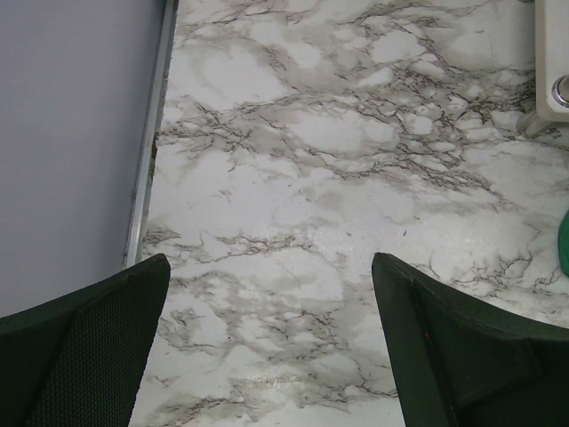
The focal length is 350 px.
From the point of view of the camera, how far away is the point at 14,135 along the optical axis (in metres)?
0.254

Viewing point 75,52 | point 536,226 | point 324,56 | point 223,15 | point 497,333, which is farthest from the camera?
point 223,15

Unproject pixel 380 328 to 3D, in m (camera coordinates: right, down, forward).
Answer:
(0.089, 0.106, 0.333)

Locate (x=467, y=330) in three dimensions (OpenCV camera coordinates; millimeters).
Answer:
(38, 24, 73)

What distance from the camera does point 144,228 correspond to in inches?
15.19

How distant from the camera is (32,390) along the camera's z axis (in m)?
0.069

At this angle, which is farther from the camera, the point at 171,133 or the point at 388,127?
the point at 171,133

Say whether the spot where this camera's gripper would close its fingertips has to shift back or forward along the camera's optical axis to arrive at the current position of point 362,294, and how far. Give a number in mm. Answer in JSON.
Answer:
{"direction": "forward", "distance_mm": 192}

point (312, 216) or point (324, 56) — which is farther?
point (324, 56)

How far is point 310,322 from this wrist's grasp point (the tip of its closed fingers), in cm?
21.1

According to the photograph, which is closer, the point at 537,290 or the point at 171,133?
the point at 537,290

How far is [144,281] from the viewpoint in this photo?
12.3 centimetres

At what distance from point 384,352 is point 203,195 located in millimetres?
244

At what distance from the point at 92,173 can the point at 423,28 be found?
38.9 centimetres

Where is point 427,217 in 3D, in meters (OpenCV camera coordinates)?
(0.140, -0.001, 0.348)

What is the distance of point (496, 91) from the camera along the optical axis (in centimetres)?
36.5

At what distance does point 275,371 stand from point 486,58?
0.395 meters

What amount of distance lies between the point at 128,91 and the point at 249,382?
0.342 m

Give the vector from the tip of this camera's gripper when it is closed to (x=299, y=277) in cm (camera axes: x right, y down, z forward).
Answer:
(1.9, 4.1, 20.2)

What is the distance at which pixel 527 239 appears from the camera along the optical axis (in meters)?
0.333

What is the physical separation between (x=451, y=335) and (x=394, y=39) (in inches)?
15.47

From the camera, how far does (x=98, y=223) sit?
36.5 cm

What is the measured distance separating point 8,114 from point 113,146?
13.0 centimetres

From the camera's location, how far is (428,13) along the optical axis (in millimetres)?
391

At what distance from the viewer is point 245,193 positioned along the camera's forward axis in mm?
374

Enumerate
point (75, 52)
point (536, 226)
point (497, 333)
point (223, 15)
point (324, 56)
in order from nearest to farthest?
point (497, 333), point (75, 52), point (536, 226), point (324, 56), point (223, 15)

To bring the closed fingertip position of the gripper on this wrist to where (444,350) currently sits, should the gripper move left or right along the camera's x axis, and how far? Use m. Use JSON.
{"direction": "right", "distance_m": 0.045}
